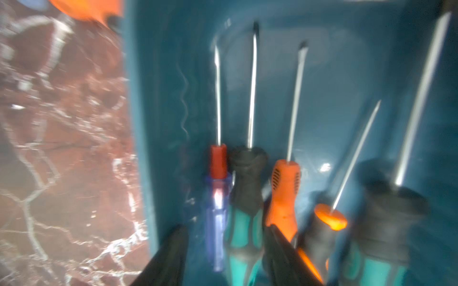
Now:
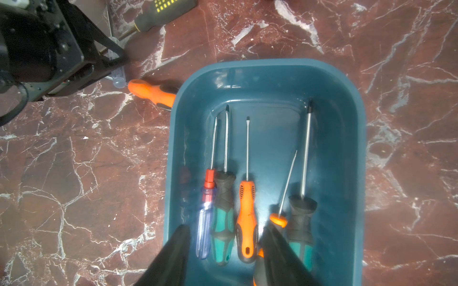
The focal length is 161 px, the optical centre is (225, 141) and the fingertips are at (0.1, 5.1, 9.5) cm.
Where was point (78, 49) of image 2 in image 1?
out of view
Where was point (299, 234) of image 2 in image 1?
[387, 249]
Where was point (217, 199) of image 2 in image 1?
[234, 194]
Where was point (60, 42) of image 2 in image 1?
out of view
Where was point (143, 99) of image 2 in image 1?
[86, 27]
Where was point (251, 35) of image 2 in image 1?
out of view
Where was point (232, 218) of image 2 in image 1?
[260, 225]
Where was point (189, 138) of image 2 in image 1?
[188, 91]
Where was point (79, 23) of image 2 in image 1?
out of view
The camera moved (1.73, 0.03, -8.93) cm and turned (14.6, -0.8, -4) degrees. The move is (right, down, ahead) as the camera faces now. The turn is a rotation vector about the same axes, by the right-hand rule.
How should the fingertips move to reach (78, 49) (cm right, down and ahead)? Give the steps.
Same point in image 1: out of view, so can't triangulate
Estimated depth ≈ 14.3 cm
Right of the camera ≈ -13.1 cm
Down from the camera ≈ -7.6 cm
Offset = (right, down, depth) - fingertips = (-13.1, -7.6, 14.3) - (0.1, 5.1, 9.5) = (-13.2, -12.7, 4.8) cm
Between the fingers? no
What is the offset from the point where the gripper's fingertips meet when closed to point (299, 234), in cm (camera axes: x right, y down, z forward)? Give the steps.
Same point in image 1: (387, 249)
Lens distortion: small
With the camera's turn undone = (387, 249) rotated by (-14.6, 0.8, 4) degrees = (424, 342)
Parallax in x = 424 - 299 = 125 px
Pixels from centre = 424 - 225 = 199 px
Depth = (focal length × move right - pixels from centre × move ahead) / parallax = (161 × 1.73 - 199 × (-8.93)) / 125 = (278.53 - (-1777.07)) / 125 = 2055.6 / 125 = 16.4 cm
Right of the camera ≈ 7.6 cm
Down from the camera ≈ 8.8 cm
Offset = (right, down, depth) - fingertips = (7.6, 8.8, 16.4) - (0.1, 5.1, 9.5) = (7.5, 3.7, 6.9) cm
Between the fingers? no
